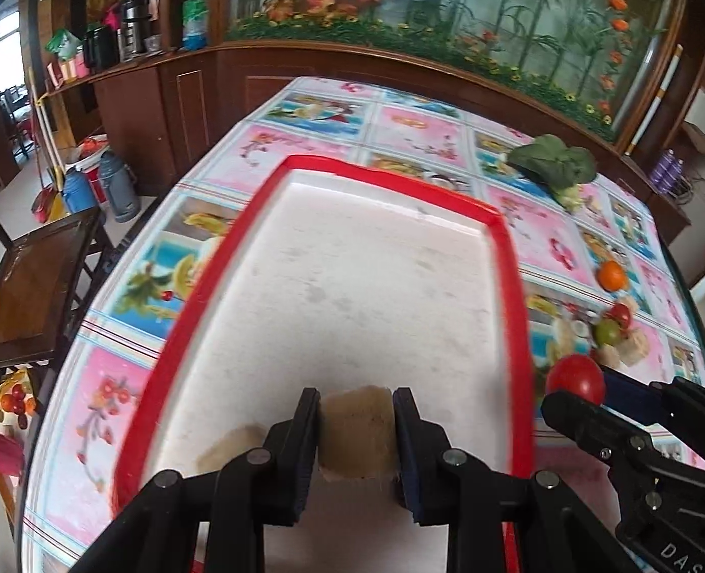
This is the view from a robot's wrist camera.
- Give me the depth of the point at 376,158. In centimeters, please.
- 32.8cm
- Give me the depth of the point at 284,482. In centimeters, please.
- 6.7cm
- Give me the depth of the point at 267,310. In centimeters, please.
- 19.1cm
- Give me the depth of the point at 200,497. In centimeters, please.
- 6.1cm
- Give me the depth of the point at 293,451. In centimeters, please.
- 8.1cm
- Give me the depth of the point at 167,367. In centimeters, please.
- 13.9cm
